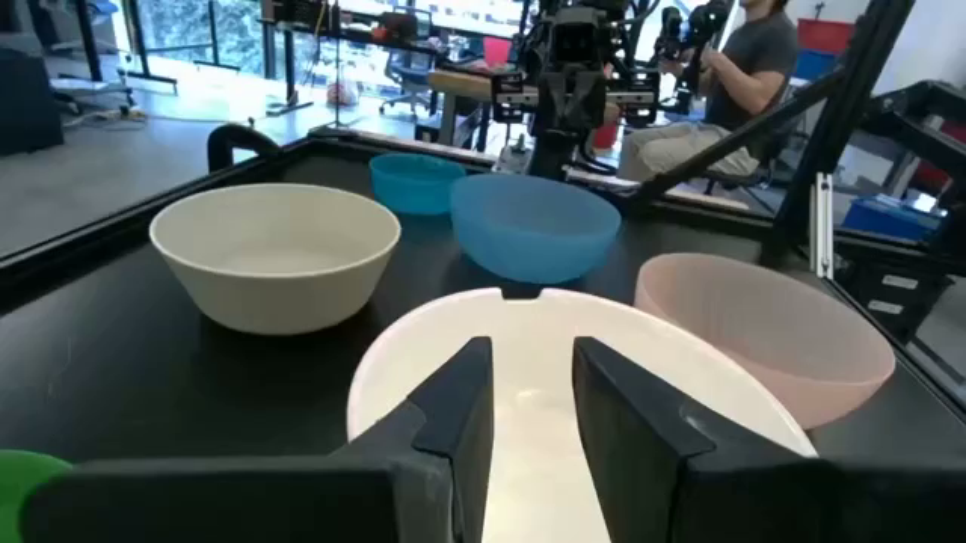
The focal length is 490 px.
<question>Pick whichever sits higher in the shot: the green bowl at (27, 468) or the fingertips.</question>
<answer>the fingertips</answer>
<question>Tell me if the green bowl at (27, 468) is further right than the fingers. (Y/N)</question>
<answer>N</answer>
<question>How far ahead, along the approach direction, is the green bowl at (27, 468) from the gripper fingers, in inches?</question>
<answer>2.3 in</answer>
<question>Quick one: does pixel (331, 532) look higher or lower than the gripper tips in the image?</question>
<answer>lower</answer>
